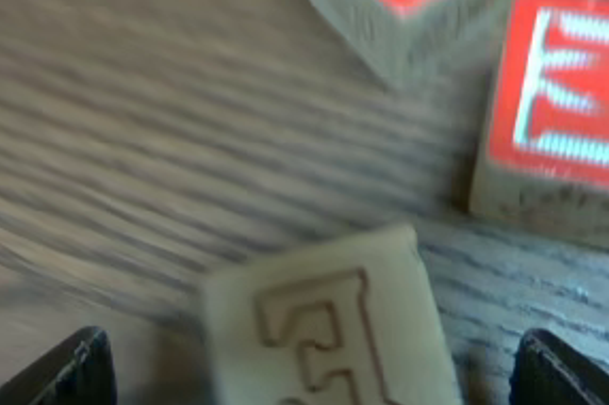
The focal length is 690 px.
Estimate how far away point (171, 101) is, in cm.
14.0
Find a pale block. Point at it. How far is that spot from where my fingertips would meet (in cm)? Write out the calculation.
Where the fingertips would meet: pixel (307, 368), depth: about 9.5 cm
Pale block: pixel (331, 361), depth: about 9.0 cm
Ahead = object depth - fingertip depth = 9.0 - 9.5 = -0.5 cm
Right of the fingertips: about 0.3 cm
Down from the fingertips: about -0.3 cm
Distance = sqrt(ahead^2 + right^2 + down^2) = sqrt((-0.5)^2 + 0.3^2 + (-0.3)^2) = 0.7 cm
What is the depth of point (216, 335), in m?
0.093
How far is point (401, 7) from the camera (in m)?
0.109
